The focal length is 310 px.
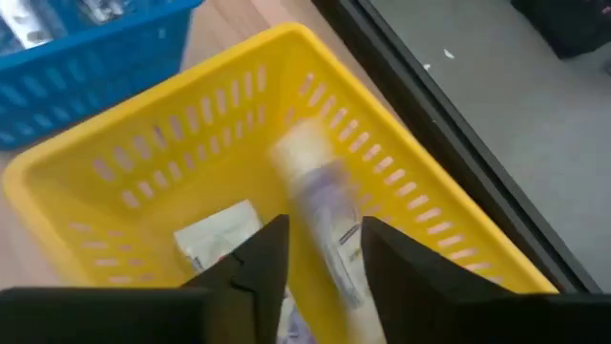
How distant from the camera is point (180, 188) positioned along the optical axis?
0.145m

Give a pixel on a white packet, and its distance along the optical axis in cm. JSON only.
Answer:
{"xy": [215, 234], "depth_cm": 12.7}

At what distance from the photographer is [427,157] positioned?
4.72 inches

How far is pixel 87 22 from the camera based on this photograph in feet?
0.520

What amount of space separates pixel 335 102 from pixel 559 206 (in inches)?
49.50

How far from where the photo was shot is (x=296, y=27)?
125mm

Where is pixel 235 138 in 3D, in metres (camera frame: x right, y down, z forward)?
(-0.032, -0.017, 0.148)

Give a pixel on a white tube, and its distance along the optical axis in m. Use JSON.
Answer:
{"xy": [320, 206], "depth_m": 0.143}

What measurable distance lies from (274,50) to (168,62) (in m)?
0.055

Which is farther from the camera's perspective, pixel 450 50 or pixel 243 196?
pixel 450 50

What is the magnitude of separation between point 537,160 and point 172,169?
4.374ft

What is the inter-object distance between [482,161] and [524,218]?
1.59 inches

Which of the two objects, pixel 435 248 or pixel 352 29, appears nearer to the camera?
pixel 435 248

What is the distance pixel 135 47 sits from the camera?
12.0 cm

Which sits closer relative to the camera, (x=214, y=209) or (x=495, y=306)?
(x=495, y=306)

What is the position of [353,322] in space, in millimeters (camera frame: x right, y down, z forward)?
(23, 66, 138)

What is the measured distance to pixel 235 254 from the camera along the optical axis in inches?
2.95

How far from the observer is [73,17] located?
162 millimetres

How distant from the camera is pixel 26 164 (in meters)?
0.084
